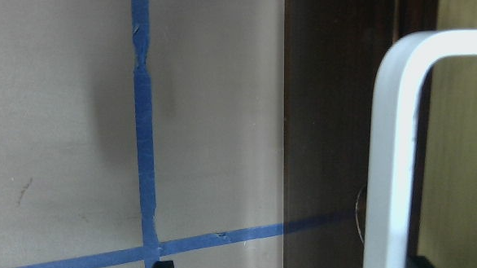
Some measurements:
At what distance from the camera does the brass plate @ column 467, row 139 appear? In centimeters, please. 12.3 centimeters
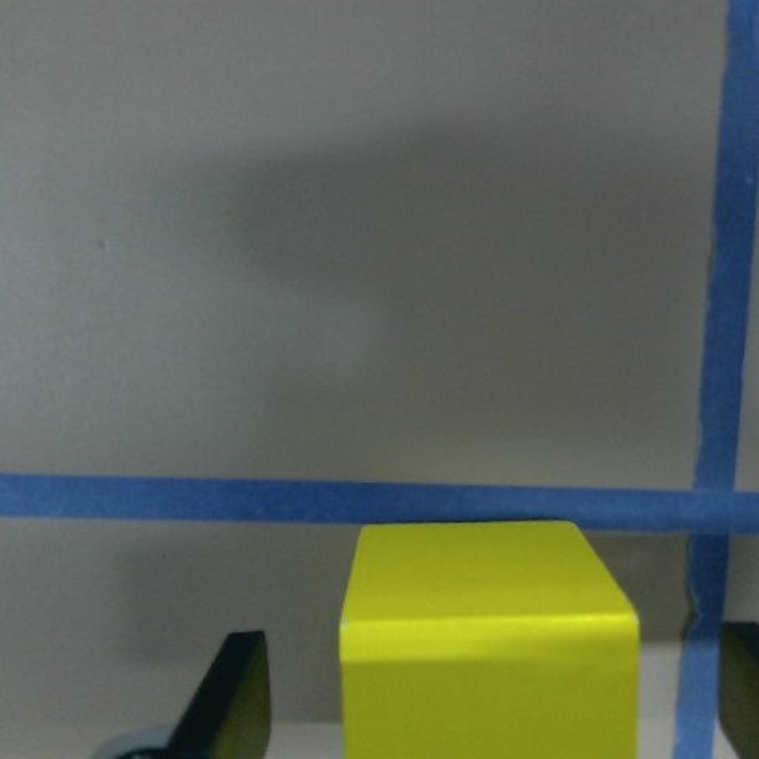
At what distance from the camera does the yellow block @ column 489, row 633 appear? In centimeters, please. 11.8 centimeters
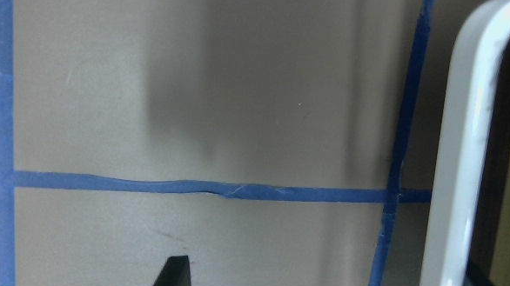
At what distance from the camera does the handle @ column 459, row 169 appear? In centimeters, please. 15.1 centimeters
